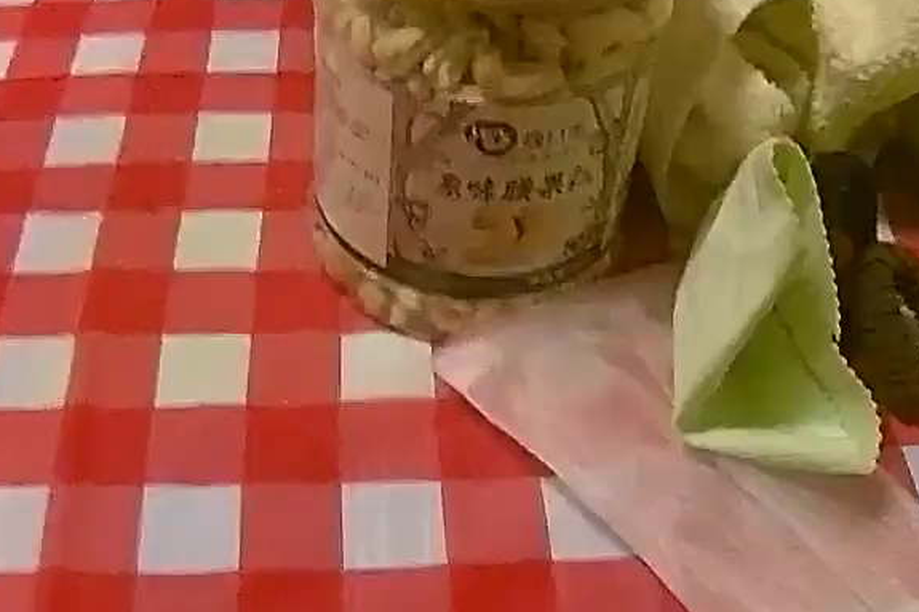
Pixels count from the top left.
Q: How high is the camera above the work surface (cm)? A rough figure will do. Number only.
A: 27
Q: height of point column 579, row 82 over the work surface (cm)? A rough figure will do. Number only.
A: 9
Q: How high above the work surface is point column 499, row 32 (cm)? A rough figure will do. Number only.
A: 10
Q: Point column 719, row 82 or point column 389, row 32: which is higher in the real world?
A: point column 389, row 32
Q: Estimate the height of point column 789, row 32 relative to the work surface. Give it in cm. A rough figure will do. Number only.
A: 6
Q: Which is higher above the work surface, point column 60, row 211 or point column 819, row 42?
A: point column 819, row 42
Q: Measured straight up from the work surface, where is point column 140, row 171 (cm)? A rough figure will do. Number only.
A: 0
